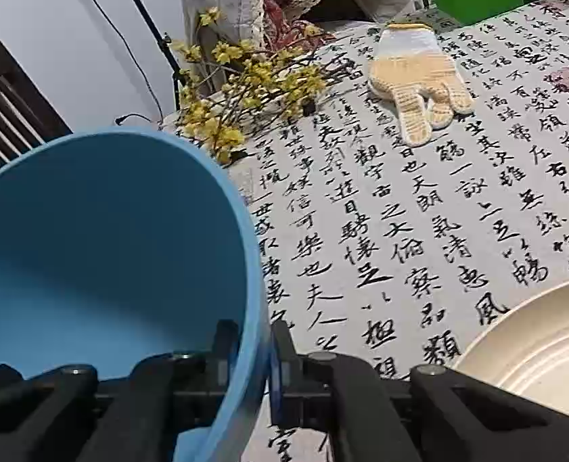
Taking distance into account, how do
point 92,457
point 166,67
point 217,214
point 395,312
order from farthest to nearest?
point 166,67 > point 395,312 > point 217,214 > point 92,457

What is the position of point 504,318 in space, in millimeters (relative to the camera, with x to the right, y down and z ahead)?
(113, 45, 239)

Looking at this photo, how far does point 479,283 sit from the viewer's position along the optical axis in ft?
1.02

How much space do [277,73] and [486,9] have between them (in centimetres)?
28.8

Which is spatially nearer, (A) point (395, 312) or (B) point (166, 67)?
(A) point (395, 312)

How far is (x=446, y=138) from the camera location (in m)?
0.43

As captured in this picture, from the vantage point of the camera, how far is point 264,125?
587mm

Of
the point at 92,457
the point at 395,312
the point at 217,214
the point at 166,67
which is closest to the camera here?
the point at 92,457

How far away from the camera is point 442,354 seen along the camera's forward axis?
0.29 meters

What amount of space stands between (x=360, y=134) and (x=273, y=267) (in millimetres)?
175

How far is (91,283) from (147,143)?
6.7cm

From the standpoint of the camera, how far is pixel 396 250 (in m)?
0.36

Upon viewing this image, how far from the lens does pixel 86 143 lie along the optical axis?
162 mm

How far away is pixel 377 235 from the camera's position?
0.38m

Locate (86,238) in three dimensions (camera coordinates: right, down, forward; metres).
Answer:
(-0.075, 0.003, 0.182)

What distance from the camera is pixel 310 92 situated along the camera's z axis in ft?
1.79

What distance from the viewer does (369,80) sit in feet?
1.73

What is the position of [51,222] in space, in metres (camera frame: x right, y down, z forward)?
(-0.089, -0.003, 0.178)

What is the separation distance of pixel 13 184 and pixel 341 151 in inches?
14.02

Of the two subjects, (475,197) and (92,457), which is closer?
(92,457)

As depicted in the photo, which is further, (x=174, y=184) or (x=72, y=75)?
(x=72, y=75)

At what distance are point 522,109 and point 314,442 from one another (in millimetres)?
337

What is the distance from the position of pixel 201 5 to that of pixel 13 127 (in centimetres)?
51.9
